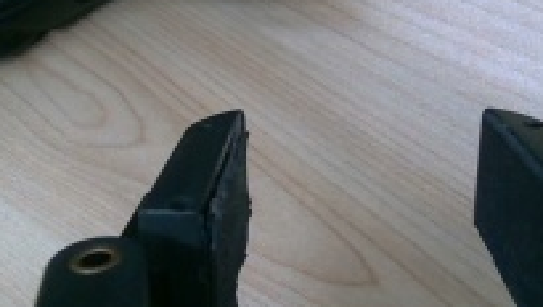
What distance separates the surface at (157, 165) from the camera?
16.8 centimetres.
Is the distance from the camera to the surface at (271, 223) greater than the distance to the surface at (54, 295)? (yes/no)
Yes.
The surface at (1, 123) nearer to the lens than the surface at (356, 178)? (yes/no)
No.
Is the separation between the surface at (86, 144) and the camera under 39 centimetres? (yes/no)
Yes.
